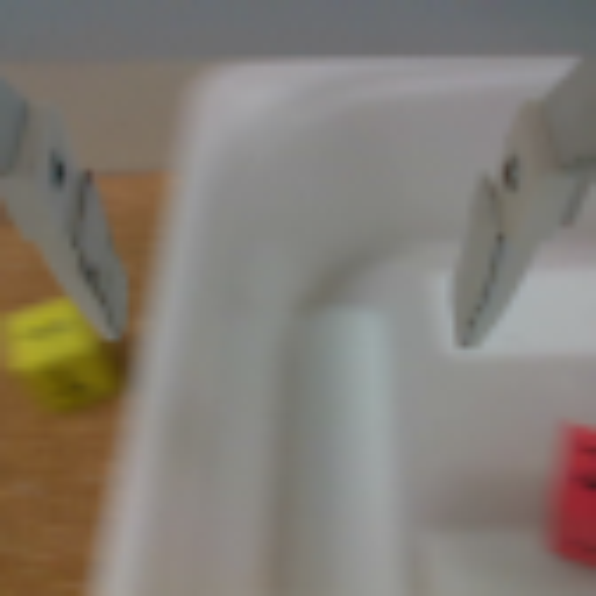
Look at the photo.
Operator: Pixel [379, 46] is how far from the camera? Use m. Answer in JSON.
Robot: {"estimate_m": 0.781}
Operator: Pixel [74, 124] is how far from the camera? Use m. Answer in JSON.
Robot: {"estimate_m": 1.051}
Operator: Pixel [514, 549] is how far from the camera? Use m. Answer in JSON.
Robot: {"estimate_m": 0.309}
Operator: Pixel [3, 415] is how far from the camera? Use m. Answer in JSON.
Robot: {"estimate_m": 0.345}
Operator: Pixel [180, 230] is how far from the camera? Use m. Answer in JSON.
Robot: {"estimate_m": 0.281}
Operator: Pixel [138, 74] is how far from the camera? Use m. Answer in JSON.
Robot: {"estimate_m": 1.013}
